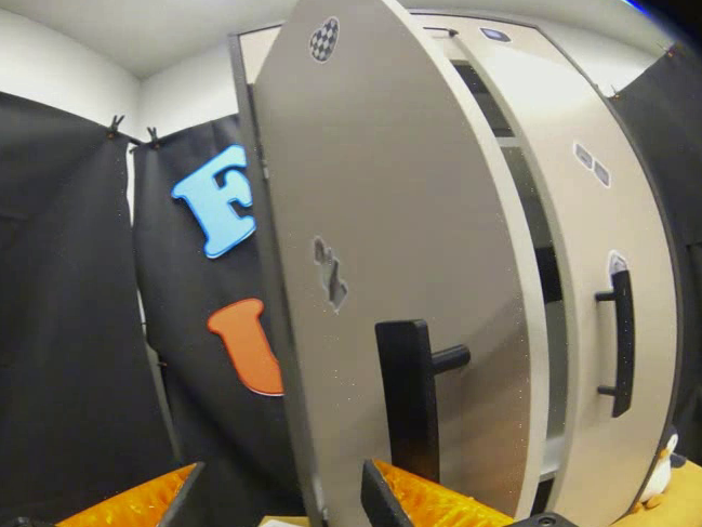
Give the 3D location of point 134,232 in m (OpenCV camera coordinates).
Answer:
(-0.601, -0.122, 0.839)

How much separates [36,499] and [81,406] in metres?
0.282

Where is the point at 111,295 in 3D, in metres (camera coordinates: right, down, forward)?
(-0.585, 0.074, 0.701)

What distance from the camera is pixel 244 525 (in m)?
0.703

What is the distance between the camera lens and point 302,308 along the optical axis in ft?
1.002

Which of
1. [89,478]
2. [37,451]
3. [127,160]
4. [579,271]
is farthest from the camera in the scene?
[127,160]

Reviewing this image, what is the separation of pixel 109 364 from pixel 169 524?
782 mm

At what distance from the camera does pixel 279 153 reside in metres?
0.322

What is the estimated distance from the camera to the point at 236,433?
0.764m

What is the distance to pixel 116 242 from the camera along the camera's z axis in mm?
752

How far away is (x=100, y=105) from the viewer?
42.32 inches

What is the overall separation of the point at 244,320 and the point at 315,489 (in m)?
0.596

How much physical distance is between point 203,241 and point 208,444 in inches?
25.34

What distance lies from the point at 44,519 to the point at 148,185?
104.2 centimetres

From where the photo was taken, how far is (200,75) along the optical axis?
1.328 m

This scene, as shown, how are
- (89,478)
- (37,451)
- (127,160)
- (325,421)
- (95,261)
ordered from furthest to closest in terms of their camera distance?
(127,160) → (95,261) → (89,478) → (37,451) → (325,421)

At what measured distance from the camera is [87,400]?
535 millimetres

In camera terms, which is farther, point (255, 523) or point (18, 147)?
point (255, 523)

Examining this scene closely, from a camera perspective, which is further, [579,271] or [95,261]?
[95,261]

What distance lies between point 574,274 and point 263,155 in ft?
1.056

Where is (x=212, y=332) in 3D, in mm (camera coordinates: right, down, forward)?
(-355, 199, 819)

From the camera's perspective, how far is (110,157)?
0.771 m

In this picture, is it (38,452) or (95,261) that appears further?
(95,261)
